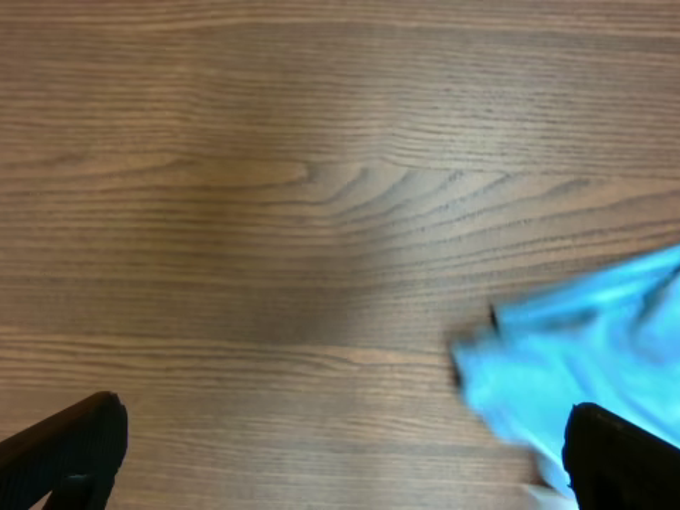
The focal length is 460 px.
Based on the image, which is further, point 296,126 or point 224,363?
point 224,363

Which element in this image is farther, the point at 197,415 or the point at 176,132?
the point at 197,415

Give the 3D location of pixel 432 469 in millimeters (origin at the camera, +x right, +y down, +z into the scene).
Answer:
(67, 155, 330)

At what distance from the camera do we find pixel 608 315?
0.309 meters

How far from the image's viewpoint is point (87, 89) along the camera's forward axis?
300mm

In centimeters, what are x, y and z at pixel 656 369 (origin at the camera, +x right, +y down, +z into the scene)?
(21.5, 7.8, 30.5)

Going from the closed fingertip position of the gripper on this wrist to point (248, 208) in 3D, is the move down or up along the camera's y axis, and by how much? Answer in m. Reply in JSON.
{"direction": "up", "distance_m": 0.065}

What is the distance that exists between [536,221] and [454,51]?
0.406ft

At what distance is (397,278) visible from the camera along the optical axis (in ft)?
1.025

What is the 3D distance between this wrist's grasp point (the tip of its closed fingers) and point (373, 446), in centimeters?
25.6

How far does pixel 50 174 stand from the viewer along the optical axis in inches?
12.11

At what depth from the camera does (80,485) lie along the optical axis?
0.082 m

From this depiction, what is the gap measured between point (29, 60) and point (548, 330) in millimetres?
388

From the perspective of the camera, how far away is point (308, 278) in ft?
1.028

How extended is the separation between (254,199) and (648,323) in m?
0.279

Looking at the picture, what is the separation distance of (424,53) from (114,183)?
22.0 cm

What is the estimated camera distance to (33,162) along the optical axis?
0.307 meters

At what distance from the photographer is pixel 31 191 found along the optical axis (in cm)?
30.9

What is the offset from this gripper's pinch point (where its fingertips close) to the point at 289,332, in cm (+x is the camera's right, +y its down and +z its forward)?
(-3.5, 1.9, 22.3)

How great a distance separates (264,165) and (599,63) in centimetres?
22.8

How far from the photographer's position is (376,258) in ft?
1.021

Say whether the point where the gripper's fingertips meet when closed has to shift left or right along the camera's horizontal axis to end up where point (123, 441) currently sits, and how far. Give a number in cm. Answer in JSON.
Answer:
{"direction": "left", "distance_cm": 4.6}

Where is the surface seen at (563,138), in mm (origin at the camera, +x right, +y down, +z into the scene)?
(147, -77, 299)

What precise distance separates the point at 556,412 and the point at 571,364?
0.117 feet
